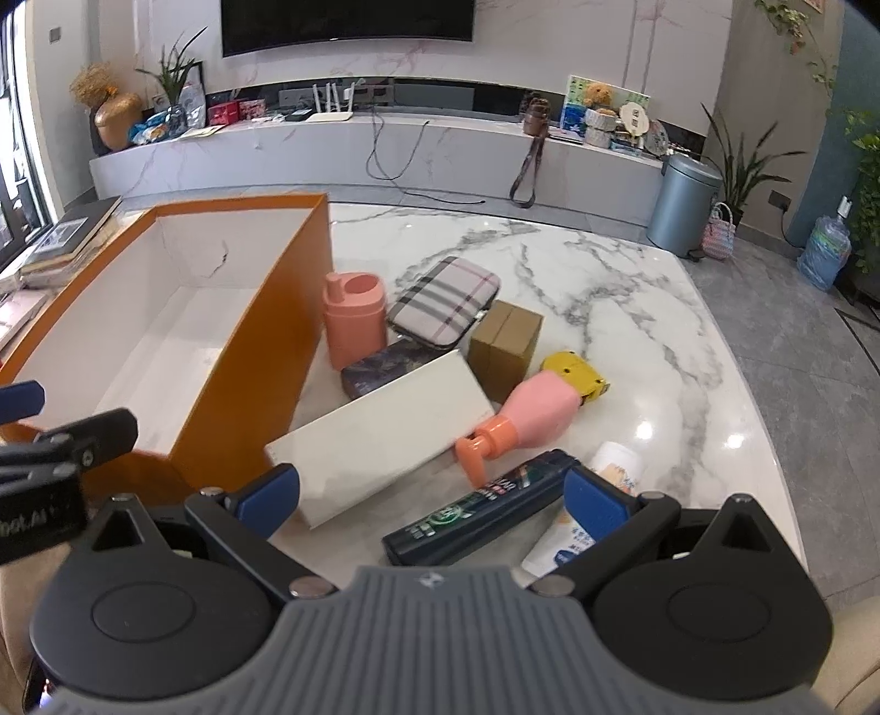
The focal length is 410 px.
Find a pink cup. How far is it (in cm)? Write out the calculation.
Position in the image: (352, 296)
Edge pixels: (353, 272), (356, 361)
Apparent span = √((356 − 353)² + (361 − 272)²) = 89 px
Actual span ≈ 7.5 cm
Depth = focal length × actual span ÷ apparent span = 410 × 7.5 ÷ 89 = 34.6 cm
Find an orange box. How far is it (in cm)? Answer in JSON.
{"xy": [191, 324], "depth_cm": 39.0}
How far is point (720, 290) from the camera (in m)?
1.329
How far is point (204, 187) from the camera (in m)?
1.750
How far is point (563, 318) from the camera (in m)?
0.430
